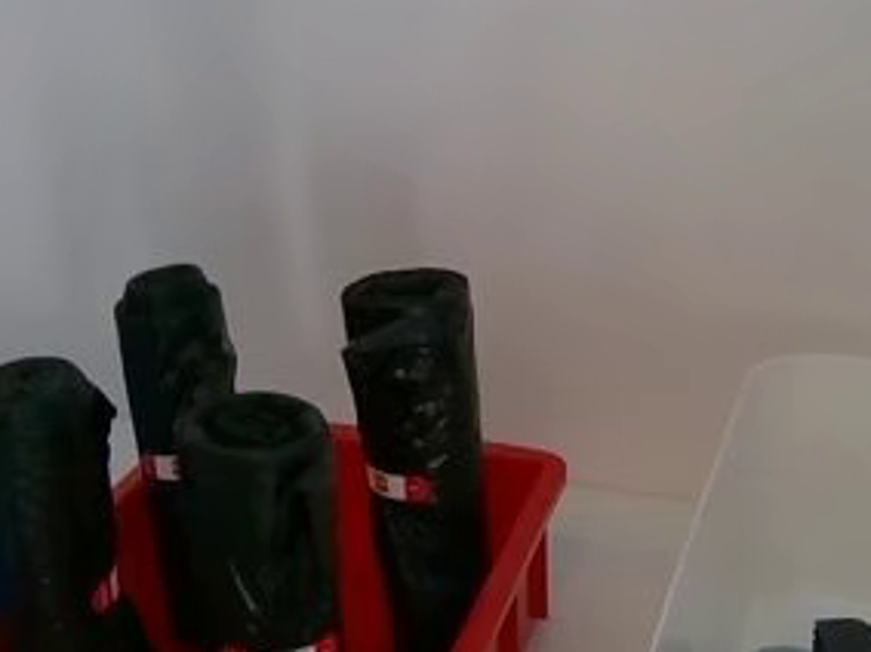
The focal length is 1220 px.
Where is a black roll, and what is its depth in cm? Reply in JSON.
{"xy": [407, 318], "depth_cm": 42.6}
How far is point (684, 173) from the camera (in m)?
0.552
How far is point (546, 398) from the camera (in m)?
0.617
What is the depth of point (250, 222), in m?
0.627
